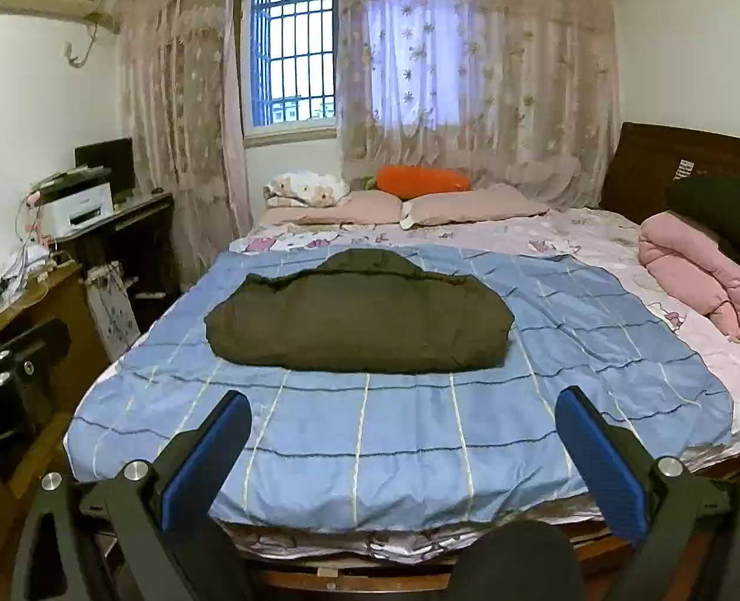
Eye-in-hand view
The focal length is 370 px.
deeper object, the spot at (620, 362) vs the spot at (276, 9) = The spot at (276, 9).
distance the spot at (358, 313) to the spot at (288, 113) = 7.8 feet.
the spot at (358, 313) depth = 2.3 feet.
dist the spot at (514, 51) to the spot at (276, 9) = 6.2 feet.
the spot at (638, 161) observed depth = 5.0 feet.
